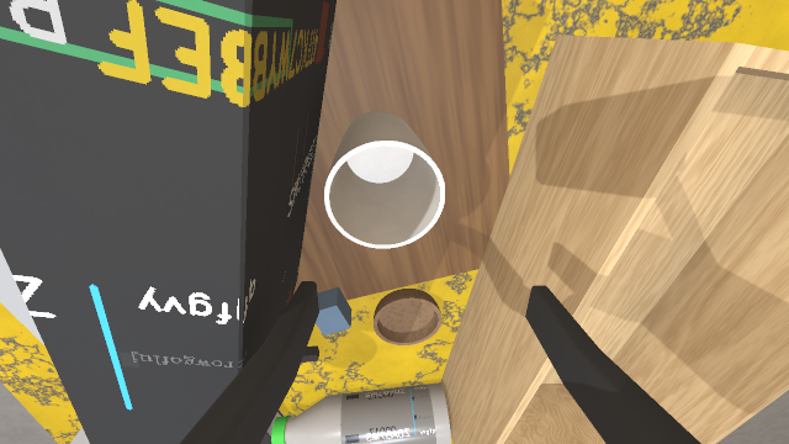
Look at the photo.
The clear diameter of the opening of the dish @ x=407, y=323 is 6cm.
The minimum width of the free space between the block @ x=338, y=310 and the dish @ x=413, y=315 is 2cm.
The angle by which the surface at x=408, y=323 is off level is 0°.
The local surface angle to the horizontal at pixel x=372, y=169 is 0°.
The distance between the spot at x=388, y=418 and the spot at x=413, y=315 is 12cm.
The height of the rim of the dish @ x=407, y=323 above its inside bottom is 1cm.
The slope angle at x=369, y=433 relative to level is 46°.
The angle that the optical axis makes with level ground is 58°.
